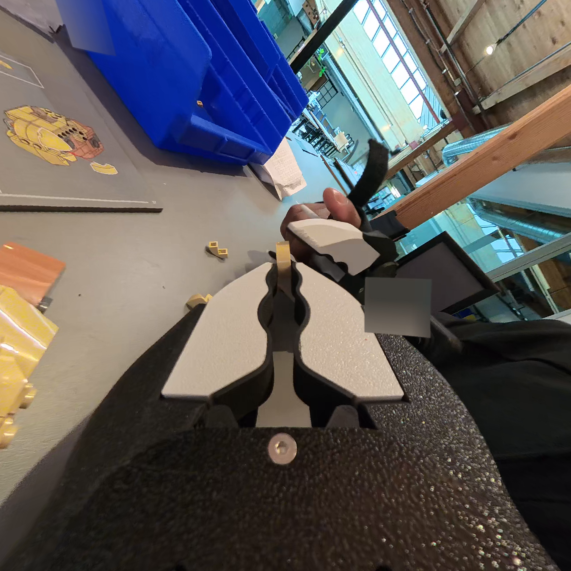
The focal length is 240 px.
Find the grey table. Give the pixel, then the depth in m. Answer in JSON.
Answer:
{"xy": [154, 262], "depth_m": 0.175}

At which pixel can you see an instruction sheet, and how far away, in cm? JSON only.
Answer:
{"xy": [62, 139], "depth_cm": 16.5}

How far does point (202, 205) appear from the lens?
0.26 m

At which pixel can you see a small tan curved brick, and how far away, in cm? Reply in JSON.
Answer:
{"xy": [282, 256], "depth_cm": 13.6}

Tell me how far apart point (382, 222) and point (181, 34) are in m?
0.97

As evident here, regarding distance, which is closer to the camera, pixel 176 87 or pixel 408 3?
pixel 176 87

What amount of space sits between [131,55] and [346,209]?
240 mm

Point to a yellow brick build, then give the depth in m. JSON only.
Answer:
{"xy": [18, 355], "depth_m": 0.065}

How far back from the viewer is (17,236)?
12.0 centimetres

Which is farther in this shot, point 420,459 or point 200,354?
point 200,354

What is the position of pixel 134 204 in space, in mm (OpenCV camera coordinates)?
(-115, -62, 183)

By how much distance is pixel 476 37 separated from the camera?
3632 millimetres

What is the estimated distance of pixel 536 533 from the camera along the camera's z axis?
16.6 cm

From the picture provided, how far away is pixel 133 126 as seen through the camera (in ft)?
0.77

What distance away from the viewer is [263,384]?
71 mm

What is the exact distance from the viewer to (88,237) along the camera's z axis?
0.15m

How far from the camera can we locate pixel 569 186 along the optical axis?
2729 millimetres

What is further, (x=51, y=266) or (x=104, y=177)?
(x=104, y=177)

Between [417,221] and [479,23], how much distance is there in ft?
14.31

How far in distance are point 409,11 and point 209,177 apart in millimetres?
6127

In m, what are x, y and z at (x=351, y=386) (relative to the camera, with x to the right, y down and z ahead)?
(0.018, 0.027, 0.065)
